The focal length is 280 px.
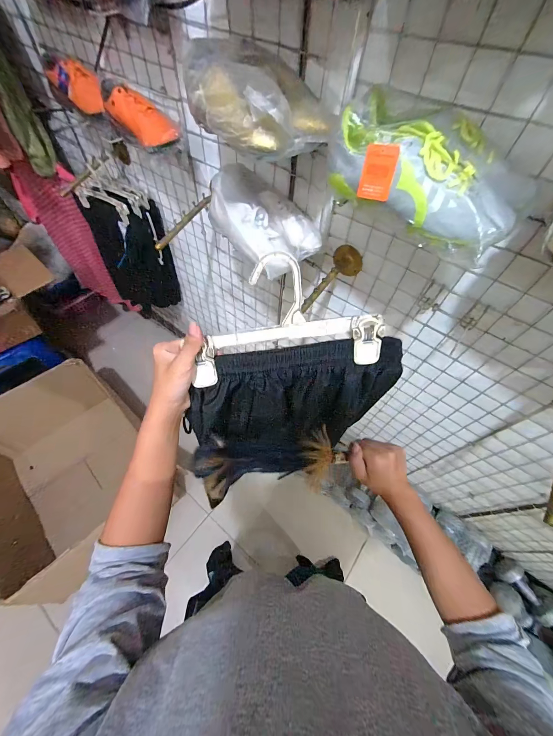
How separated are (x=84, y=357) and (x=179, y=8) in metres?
1.696

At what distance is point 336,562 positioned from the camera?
1119mm

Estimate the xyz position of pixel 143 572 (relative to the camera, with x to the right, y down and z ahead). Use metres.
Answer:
(-0.144, 0.220, 0.297)

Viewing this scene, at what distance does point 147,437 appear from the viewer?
0.326 metres

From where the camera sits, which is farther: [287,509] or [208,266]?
[287,509]

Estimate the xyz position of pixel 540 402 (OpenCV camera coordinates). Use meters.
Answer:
(0.574, 0.075, 0.600)

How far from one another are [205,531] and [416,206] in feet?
4.246

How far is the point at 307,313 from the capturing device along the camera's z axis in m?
0.864

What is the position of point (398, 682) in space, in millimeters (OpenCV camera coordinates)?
(91, 237, 207)

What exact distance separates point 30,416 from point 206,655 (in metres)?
1.449

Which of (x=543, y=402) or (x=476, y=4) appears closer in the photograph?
(x=476, y=4)

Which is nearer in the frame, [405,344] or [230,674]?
[230,674]

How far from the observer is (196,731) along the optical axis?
172 millimetres

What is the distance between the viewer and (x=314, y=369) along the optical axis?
1.196 feet

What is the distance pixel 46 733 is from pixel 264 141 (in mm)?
613

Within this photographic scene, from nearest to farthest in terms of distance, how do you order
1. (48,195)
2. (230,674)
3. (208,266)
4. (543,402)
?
(230,674), (543,402), (208,266), (48,195)

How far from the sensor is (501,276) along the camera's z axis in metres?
0.489

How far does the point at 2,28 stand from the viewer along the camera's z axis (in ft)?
2.741

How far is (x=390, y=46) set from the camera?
38.6cm

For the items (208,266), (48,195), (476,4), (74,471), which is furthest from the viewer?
(74,471)

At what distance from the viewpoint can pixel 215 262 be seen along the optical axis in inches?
39.45

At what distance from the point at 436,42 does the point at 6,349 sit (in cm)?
150.6

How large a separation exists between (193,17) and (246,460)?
811 millimetres
